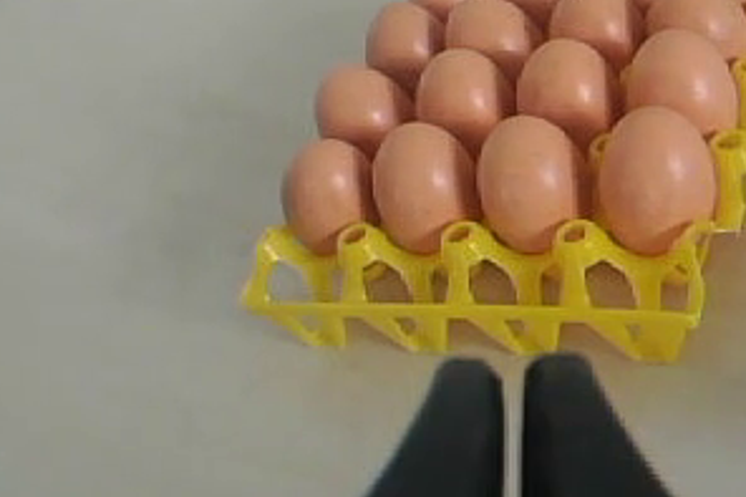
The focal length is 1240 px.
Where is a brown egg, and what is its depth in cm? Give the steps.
Position in the image: (656, 175)
Opposite edges: (657, 107), (657, 253)
Span in the image = 253 - 107 = 146 px
Actual span ≈ 5.5 cm
Distance = focal length × actual span / span in the image = 1240 × 5.5 / 146 = 46.7 cm
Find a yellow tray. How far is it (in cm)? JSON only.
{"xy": [633, 301], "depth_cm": 47.0}
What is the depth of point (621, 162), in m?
0.458
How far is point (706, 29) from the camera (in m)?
0.524
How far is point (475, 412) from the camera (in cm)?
10.2
